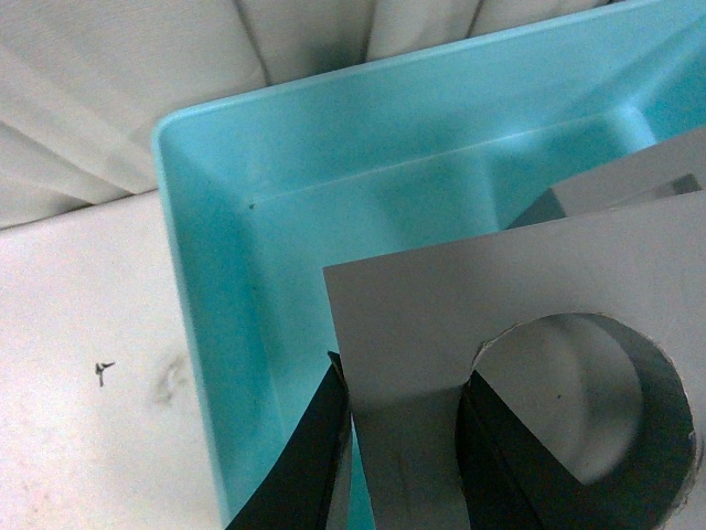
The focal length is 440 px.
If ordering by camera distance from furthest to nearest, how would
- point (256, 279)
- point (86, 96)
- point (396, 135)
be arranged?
1. point (256, 279)
2. point (396, 135)
3. point (86, 96)

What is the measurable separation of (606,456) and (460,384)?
0.160 ft

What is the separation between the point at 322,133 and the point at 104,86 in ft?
0.339

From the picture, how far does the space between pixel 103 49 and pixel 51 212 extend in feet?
0.599

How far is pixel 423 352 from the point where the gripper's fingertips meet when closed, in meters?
0.015

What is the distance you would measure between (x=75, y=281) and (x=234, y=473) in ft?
0.631

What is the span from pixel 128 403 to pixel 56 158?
5.88 inches

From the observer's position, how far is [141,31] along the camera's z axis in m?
0.151

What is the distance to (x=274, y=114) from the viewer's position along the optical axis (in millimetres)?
209

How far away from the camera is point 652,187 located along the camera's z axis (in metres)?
0.211

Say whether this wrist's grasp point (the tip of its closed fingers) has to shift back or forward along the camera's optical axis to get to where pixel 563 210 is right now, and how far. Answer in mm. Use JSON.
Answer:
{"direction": "forward", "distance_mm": 105}

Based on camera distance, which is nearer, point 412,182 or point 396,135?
point 396,135

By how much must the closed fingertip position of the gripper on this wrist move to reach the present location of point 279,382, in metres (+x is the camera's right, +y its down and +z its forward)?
(-0.053, 0.046, 0.166)

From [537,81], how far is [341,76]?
0.116 m

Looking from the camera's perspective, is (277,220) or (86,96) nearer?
(86,96)

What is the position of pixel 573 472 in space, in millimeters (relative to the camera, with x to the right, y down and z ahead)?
(54, 49, 107)

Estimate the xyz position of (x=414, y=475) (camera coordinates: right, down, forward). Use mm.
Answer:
(13, 42, 90)

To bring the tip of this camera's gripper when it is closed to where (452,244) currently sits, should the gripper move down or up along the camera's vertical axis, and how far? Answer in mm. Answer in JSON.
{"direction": "up", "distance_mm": 27}

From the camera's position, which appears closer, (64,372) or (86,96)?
(86,96)

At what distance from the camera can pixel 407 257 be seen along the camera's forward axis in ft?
0.294

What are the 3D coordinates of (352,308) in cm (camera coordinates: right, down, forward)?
(0.0, 0.7, 8.9)

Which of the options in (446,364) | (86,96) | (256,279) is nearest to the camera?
(446,364)

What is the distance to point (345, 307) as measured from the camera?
0.292ft

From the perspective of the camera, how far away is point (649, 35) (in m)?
0.228

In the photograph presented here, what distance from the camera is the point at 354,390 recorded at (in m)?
0.089

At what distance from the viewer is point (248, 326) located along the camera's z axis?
0.251m

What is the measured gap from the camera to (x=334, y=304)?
89 mm
